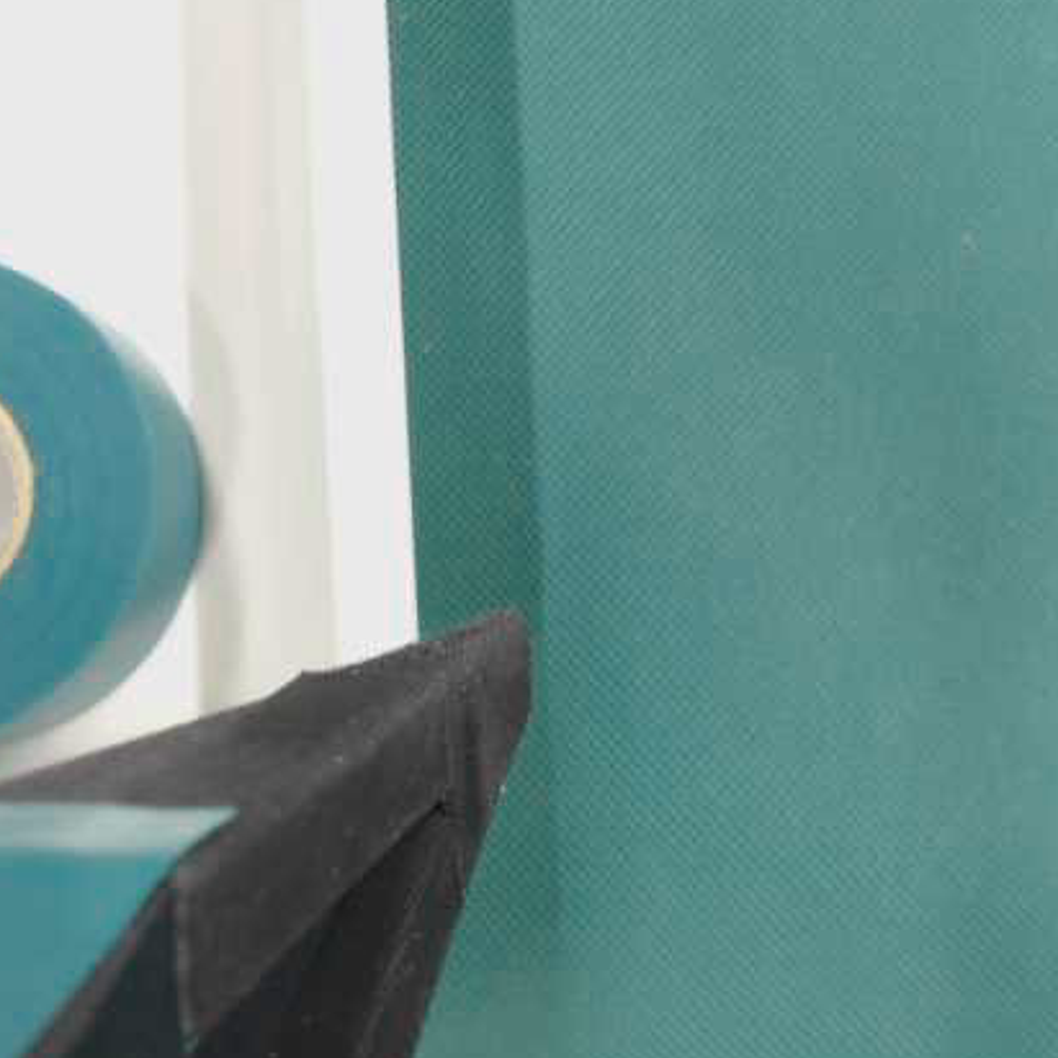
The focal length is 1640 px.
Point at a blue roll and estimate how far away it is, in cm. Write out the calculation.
Pixel: (78, 588)
Endpoints: (87, 317), (87, 706)
Apparent size = 706 - 317 = 389 px
Actual size ~ 5.5 cm
Distance = focal length * actual size / apparent size = 1640 * 5.5 / 389 = 23.2 cm
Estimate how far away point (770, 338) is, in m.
0.25
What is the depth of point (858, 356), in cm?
24.6
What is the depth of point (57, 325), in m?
0.23
